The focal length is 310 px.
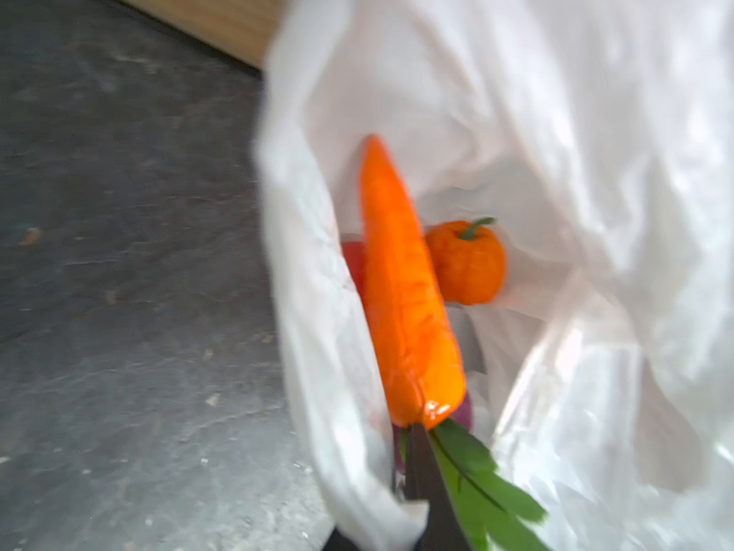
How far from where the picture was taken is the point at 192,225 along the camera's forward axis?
0.195 m

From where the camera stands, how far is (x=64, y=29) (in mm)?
175

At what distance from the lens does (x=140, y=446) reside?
6.72 inches

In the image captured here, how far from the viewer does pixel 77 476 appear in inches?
6.23

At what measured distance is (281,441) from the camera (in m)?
0.205

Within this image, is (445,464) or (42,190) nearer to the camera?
(445,464)

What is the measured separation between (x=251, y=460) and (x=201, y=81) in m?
0.223

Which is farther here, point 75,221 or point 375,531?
point 75,221

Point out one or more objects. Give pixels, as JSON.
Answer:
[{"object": "carrot", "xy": [404, 286]}, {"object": "orange pumpkin", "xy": [466, 262]}]

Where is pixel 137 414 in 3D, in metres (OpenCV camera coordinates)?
(-0.115, 0.066, 0.172)

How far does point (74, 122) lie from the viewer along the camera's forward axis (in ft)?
0.567

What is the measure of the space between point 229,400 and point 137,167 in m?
0.134

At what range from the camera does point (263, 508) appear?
195 mm

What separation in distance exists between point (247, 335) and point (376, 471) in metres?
0.149

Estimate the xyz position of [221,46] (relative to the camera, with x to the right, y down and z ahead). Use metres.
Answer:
(-0.094, -0.141, 0.208)

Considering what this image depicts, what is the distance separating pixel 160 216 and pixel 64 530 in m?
0.142

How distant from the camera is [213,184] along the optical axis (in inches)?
8.01

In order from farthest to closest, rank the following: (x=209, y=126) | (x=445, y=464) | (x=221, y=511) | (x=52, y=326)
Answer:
(x=209, y=126) → (x=221, y=511) → (x=52, y=326) → (x=445, y=464)
